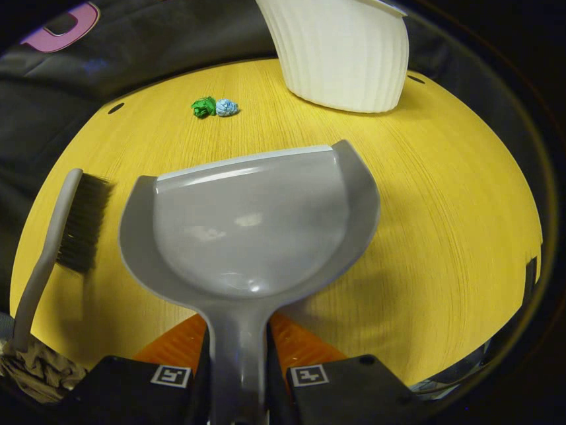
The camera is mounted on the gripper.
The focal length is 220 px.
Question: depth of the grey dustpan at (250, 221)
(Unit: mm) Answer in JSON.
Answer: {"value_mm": 167}

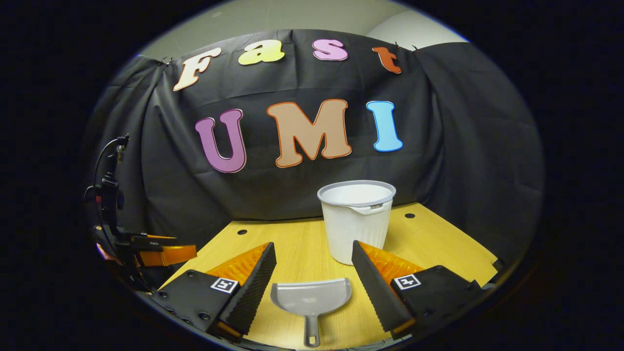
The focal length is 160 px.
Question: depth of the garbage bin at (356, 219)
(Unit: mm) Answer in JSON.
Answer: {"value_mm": 347}

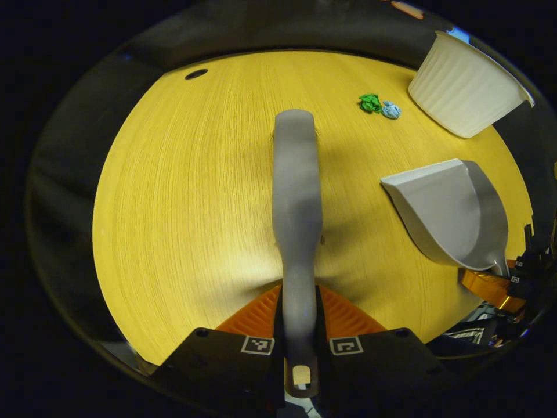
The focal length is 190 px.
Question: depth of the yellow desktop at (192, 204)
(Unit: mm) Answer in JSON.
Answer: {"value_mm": 164}

